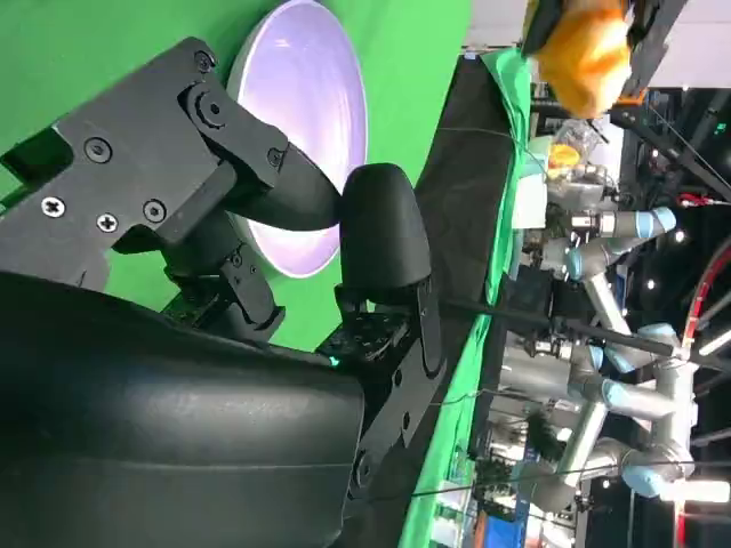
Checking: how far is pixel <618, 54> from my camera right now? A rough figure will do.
0.24 meters
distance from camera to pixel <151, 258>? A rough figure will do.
0.24 meters
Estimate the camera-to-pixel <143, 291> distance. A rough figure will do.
0.24 meters
